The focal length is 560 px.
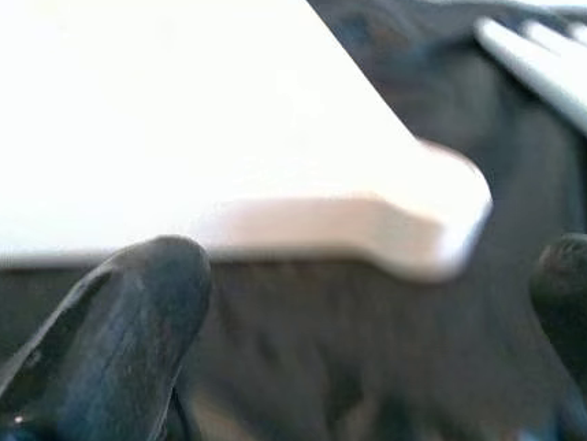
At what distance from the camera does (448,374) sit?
0.189 meters

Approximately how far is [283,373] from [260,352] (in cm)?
1.1

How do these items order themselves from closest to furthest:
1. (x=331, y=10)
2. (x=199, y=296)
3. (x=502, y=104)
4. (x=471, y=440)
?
1. (x=199, y=296)
2. (x=471, y=440)
3. (x=502, y=104)
4. (x=331, y=10)

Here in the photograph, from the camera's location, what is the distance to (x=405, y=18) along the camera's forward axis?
1.996 feet

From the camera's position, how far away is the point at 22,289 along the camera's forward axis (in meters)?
0.200

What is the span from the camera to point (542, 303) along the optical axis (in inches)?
3.79

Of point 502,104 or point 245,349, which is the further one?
point 502,104

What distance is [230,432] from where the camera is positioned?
158 mm

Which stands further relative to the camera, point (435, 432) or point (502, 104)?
point (502, 104)

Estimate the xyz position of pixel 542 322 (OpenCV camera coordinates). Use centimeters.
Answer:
(4.5, 1.8, 9.7)

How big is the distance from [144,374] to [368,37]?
1.587 ft

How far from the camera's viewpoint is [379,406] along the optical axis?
17.4cm

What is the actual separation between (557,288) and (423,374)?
0.105 m

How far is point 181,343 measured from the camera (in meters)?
0.091

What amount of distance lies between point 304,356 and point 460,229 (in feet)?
0.273

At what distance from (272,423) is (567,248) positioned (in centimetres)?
10.5

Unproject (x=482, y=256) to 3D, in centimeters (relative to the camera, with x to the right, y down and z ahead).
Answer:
(8.6, 1.7, 24.8)

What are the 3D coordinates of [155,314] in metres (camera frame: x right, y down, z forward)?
(-0.019, 0.013, 0.079)

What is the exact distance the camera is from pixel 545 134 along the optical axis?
371 mm

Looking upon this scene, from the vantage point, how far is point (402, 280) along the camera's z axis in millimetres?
230

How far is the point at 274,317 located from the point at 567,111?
301 millimetres

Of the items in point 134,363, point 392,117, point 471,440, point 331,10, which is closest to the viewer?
point 134,363
